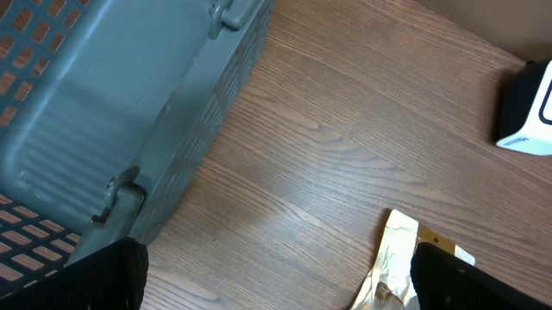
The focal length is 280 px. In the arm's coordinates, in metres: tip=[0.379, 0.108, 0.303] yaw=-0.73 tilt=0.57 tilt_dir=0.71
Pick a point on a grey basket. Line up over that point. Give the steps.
Grey basket: at (125, 70)
Where the gripper would land: (258, 201)
Error right in the picture ~ -0.192 m
Error up in the picture ~ 0.185 m
Picture right, in the arm's axes = (cos(yaw), sin(yaw)) = (cos(-0.73), sin(-0.73)) = (0.745, -0.667)
Picture up, in the arm's axes = (-sin(yaw), cos(yaw)) = (0.667, 0.745)
Move = error right * picture right + error up * picture up = -0.192 * (0.745, -0.667) + 0.185 * (0.667, 0.745) = (-0.020, 0.266) m
New position = tip + move = (0.379, 0.108) + (-0.020, 0.266) = (0.359, 0.374) m
Distance to move = sqrt((-0.020)**2 + 0.266**2) = 0.267 m
Lined up to begin with (within 0.02 m)? 0.267 >= 0.02, so no
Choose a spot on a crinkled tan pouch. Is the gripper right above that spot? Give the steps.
Crinkled tan pouch: at (388, 293)
Where the gripper would land: (258, 201)
Error right in the picture ~ 0.187 m
Error up in the picture ~ -0.129 m
Picture right, in the arm's axes = (cos(yaw), sin(yaw)) = (cos(-0.73), sin(-0.73)) = (0.745, -0.667)
Picture up, in the arm's axes = (-sin(yaw), cos(yaw)) = (0.667, 0.745)
Move = error right * picture right + error up * picture up = 0.187 * (0.745, -0.667) + (-0.129) * (0.667, 0.745) = (0.053, -0.221) m
New position = tip + move = (0.379, 0.108) + (0.053, -0.221) = (0.432, -0.113) m
Distance to move = sqrt(0.053**2 + (-0.221)**2) = 0.227 m
Lined up (within 0.02 m)? 0.227 >= 0.02, so no
